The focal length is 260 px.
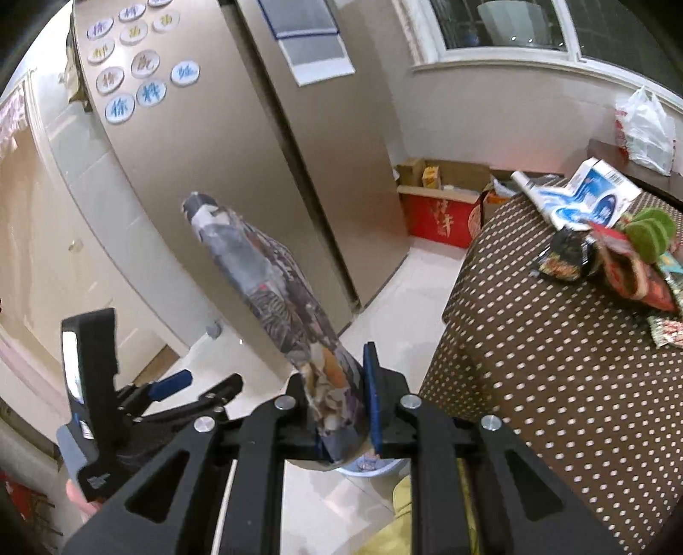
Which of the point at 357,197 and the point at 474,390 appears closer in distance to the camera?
the point at 474,390

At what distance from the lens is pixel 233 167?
601 mm

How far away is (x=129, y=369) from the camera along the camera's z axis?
1.377 m

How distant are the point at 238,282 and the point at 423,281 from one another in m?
1.227

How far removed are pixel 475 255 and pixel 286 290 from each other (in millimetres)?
230

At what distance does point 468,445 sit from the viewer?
6.1cm

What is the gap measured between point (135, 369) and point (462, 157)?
2.536 m

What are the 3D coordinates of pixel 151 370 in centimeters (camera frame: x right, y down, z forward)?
(-136.4, 60.4, 143.0)

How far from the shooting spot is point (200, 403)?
0.147 m

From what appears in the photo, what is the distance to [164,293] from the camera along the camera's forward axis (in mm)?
1200

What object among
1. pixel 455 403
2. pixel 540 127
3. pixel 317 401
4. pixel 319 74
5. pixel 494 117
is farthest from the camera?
pixel 494 117

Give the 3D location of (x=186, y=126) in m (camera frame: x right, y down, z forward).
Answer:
(-0.381, -0.386, 0.465)

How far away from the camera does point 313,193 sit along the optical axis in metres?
0.849

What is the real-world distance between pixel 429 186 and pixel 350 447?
4.340ft

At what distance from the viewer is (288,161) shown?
740 millimetres

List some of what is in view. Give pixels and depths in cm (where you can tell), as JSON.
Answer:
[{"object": "polka-dot table", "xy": [555, 363], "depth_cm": 13.9}, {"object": "beige fridge", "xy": [222, 179], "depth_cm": 59.3}, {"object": "white plastic bag", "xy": [644, 127]}, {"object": "blue-white carton", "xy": [585, 200]}]

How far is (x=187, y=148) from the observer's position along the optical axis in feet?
1.615

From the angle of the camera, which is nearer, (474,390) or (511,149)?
(474,390)
